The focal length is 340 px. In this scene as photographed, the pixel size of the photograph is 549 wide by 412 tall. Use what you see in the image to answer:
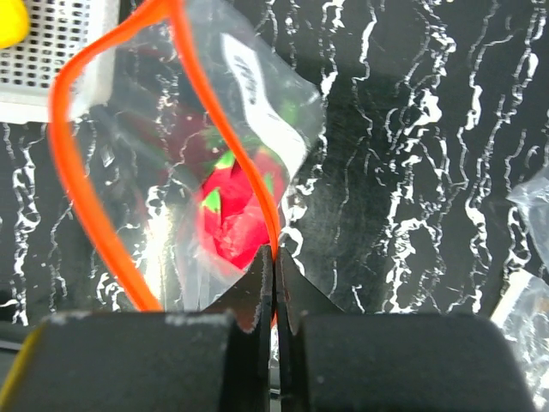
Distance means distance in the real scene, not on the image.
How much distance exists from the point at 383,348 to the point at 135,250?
0.42 metres

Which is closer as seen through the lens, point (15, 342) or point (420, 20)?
point (420, 20)

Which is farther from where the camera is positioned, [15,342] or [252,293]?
[15,342]

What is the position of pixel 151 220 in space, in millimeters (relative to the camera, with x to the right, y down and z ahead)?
(-154, 13, 409)

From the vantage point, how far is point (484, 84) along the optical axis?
39.4 centimetres

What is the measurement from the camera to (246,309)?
0.08 metres

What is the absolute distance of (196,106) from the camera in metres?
0.40

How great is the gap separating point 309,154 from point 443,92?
174 mm

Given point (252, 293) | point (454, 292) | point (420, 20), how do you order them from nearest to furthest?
point (252, 293) → point (420, 20) → point (454, 292)

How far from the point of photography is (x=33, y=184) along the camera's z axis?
1.332 feet

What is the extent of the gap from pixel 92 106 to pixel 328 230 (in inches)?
12.59

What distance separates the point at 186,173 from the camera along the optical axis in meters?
0.40

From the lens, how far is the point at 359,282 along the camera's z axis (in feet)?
1.36

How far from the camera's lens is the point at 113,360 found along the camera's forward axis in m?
0.03

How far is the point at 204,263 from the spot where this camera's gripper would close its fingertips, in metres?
0.29

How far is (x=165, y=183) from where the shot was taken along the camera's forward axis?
1.329 ft

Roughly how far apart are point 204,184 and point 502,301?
39.2cm

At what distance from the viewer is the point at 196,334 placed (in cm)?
3.3

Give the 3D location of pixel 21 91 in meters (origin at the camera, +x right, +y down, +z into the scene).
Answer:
(-0.304, -0.140, 0.394)

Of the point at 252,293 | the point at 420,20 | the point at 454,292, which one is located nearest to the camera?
the point at 252,293

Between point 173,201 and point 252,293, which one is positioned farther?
point 173,201

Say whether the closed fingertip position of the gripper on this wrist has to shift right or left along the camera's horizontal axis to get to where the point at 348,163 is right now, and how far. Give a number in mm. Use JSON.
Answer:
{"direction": "right", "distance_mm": 86}

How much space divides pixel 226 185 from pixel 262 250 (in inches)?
10.62

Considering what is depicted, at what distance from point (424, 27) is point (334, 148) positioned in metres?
0.17

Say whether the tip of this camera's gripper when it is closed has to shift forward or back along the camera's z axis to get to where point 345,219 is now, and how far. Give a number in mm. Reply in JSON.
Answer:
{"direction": "forward", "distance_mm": 259}

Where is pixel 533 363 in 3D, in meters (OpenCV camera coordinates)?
(0.316, 0.190, 0.410)

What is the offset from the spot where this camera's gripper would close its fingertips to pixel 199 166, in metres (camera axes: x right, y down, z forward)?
(-0.092, -0.071, 0.254)
